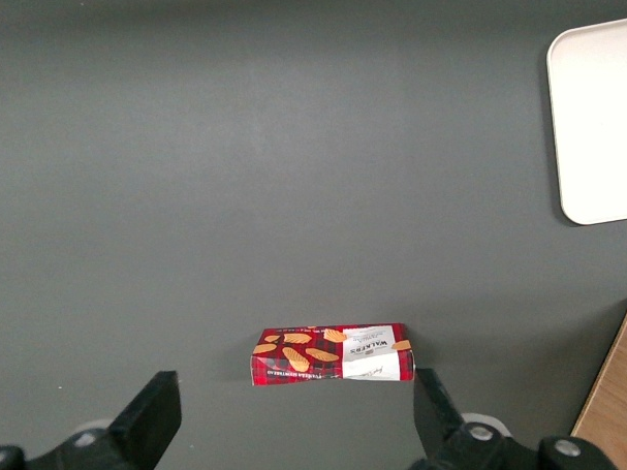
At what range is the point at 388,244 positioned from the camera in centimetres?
58.9

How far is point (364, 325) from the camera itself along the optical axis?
0.600 meters

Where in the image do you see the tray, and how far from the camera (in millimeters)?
[610,126], 545 millimeters

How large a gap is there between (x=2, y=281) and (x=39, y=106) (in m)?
0.282

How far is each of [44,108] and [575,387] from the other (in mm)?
903

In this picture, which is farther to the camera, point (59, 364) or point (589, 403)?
point (59, 364)

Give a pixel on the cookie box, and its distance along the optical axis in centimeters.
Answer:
(333, 354), 53.2 centimeters

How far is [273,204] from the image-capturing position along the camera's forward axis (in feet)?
1.963

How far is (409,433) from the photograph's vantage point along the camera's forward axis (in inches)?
24.19

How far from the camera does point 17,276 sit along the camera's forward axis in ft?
2.115

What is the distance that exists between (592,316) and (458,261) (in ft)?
0.700

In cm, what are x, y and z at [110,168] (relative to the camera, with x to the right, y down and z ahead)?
(-30.8, -10.0, 61.4)

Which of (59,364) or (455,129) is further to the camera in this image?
(59,364)

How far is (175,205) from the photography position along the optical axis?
2.006 feet

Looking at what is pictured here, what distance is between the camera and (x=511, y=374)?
0.591 m

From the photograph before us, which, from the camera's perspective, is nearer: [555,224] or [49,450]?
[555,224]

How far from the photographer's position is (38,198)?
62.9 cm

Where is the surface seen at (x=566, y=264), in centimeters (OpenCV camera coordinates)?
(36.8, 4.3, 56.9)

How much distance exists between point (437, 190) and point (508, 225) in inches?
4.53
